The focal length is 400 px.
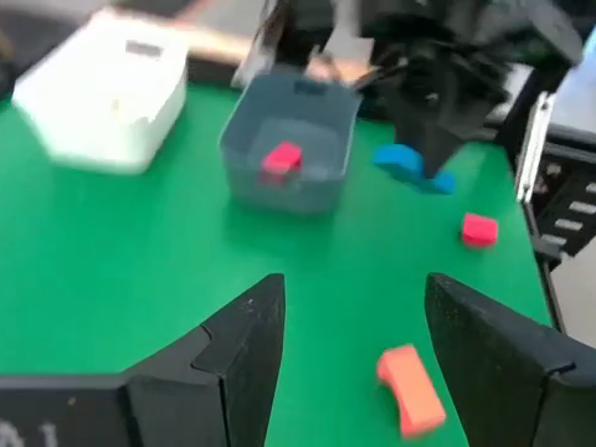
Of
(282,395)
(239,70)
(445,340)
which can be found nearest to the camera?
(445,340)

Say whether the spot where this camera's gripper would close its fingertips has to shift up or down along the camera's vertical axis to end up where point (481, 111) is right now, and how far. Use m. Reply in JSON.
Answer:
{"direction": "up", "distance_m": 0.102}

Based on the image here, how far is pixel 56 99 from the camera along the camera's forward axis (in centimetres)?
45.0

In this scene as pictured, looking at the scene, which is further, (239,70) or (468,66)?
(239,70)

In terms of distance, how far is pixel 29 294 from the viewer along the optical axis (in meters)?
0.380

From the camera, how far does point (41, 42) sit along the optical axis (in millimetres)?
650

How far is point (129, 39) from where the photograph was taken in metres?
0.587

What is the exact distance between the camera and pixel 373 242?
468mm

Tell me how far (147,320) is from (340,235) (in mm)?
225

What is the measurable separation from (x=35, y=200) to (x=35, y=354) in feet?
0.620

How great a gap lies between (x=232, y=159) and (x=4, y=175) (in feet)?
0.904

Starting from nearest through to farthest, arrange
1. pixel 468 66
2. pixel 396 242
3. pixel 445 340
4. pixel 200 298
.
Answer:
1. pixel 445 340
2. pixel 468 66
3. pixel 200 298
4. pixel 396 242

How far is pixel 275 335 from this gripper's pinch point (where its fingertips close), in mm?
29

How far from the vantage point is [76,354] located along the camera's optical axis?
1.141 feet

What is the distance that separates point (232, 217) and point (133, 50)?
1.028 feet

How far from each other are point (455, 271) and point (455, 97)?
231 mm

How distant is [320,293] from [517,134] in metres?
0.411

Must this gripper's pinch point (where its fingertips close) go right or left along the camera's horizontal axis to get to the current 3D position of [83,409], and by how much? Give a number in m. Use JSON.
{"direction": "left", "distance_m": 0.034}

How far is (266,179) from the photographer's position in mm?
431

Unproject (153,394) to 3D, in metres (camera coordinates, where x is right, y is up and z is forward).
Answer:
(-0.014, -0.016, 0.038)

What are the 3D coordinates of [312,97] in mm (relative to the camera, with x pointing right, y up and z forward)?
(21, 177, 568)

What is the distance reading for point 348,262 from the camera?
0.445m

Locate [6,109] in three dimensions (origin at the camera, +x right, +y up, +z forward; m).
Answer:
(-0.391, 0.153, 0.557)

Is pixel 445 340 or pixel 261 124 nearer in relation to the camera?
pixel 445 340

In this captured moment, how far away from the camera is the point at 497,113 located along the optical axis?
0.664 metres

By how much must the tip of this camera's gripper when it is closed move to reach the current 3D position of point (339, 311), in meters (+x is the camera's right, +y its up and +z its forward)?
(0.027, -0.068, 0.294)

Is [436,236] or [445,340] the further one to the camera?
[436,236]
